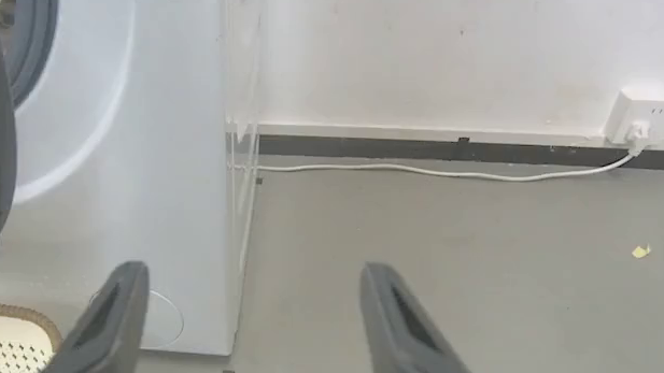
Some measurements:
Query: Next: point <133, 85> or point <335, 108>, which is closer to the camera? Format: JSON
Result: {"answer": "point <133, 85>"}
Query: Please tell me whether point <164, 246> or point <101, 61> is farther from the camera. Format: JSON
Result: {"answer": "point <164, 246>"}
Query: When you look at this picture and think about how far things are from the camera, which would you say is nearer, point <356, 211> or point <528, 355>? Format: JSON
Result: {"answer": "point <528, 355>"}
Query: Estimate the distance from the camera to point <286, 262>. Answer in cm. Round it. Format: JSON
Result: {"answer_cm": 83}
Query: Not the pixel distance, the real one: how far is point <286, 262> from point <356, 211>? Answer in cm. Round it. Format: JSON
Result: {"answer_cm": 19}
